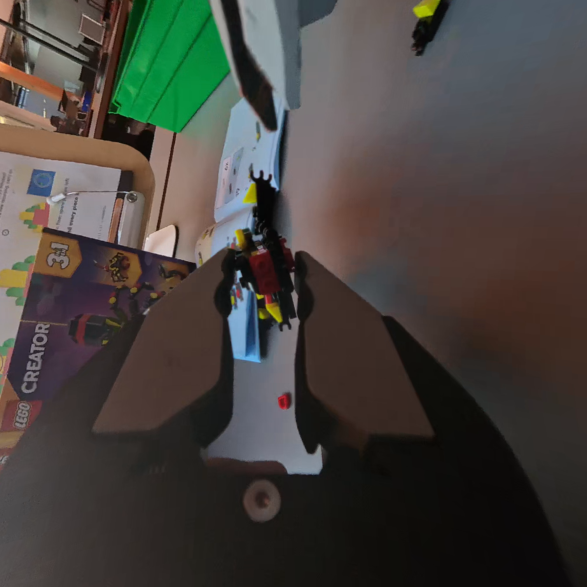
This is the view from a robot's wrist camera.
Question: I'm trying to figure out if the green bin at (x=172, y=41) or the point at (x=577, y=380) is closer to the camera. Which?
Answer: The point at (x=577, y=380).

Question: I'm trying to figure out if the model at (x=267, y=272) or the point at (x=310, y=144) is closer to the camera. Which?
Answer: The model at (x=267, y=272).

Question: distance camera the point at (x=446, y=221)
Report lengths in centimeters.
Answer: ~13.7 cm.

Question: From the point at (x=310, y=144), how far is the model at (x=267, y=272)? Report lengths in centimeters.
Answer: ~13.8 cm.

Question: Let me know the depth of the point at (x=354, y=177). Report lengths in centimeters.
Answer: ~18.0 cm.

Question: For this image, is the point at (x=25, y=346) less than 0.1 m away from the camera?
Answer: No.

